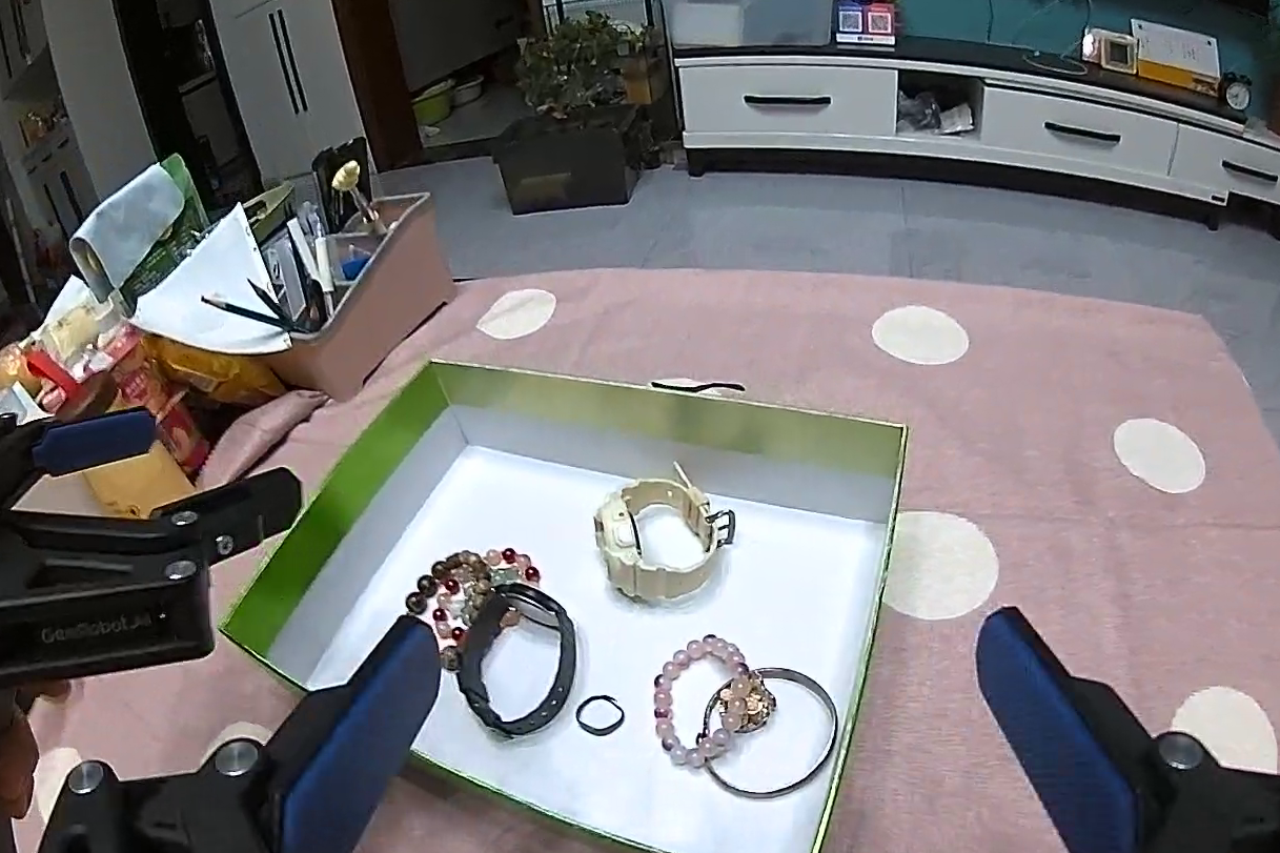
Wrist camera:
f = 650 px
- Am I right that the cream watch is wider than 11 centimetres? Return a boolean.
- false
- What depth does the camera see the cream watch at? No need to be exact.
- about 30 centimetres
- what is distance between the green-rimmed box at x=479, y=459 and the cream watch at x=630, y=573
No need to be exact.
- about 16 centimetres
